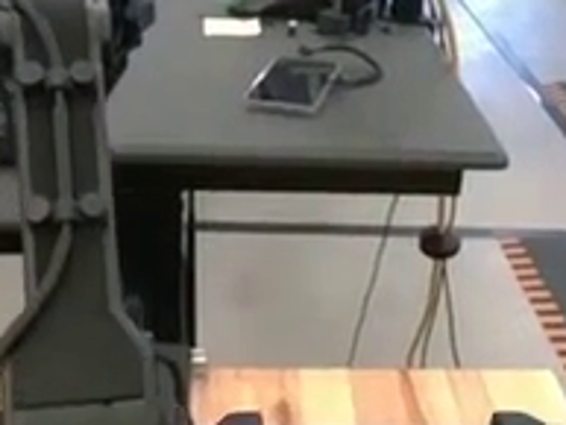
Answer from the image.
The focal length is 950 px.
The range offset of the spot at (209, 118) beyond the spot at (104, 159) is 64 centimeters.
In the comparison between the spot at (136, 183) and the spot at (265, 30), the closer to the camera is the spot at (136, 183).
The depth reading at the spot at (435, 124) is 108 centimeters.
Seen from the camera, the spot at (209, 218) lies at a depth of 308 centimeters.
